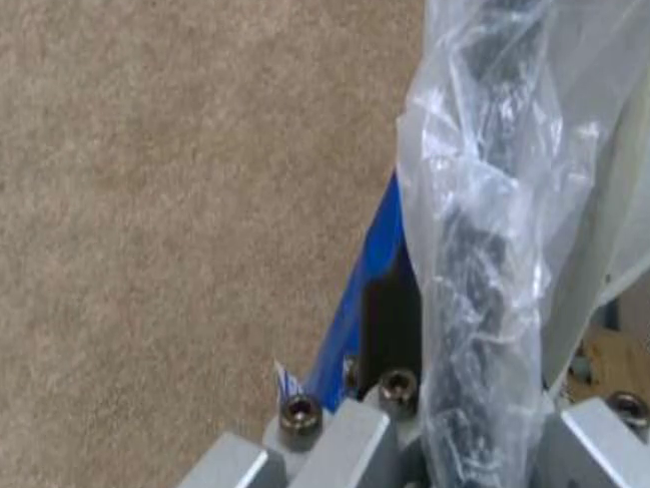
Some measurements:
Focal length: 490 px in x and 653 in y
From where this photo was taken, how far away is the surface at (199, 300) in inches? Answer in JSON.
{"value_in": 15.8}
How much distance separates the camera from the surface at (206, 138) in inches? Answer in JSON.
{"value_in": 17.5}
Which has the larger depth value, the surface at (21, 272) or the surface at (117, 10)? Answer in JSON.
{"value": "surface at (117, 10)"}
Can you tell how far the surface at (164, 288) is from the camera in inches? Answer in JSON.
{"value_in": 15.9}
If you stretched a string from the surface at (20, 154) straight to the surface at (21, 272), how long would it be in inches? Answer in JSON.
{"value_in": 3.2}
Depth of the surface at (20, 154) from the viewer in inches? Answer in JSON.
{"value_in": 17.4}
